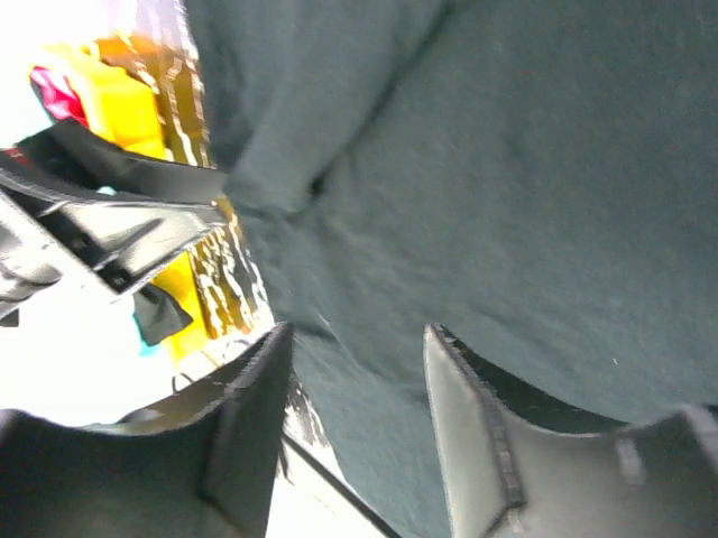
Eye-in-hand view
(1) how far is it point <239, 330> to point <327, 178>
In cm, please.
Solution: 28.7 centimeters
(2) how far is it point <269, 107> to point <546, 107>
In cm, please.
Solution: 18.0 centimeters
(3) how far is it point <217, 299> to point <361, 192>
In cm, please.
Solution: 32.2 centimeters
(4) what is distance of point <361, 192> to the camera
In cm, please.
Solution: 25.6 centimeters
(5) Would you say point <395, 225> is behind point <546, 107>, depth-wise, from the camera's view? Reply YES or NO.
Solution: YES
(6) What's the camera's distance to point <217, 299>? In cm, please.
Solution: 51.7 centimeters
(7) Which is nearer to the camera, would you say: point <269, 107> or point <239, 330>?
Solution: Point <269, 107>
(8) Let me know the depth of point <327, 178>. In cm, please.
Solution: 27.4 centimeters
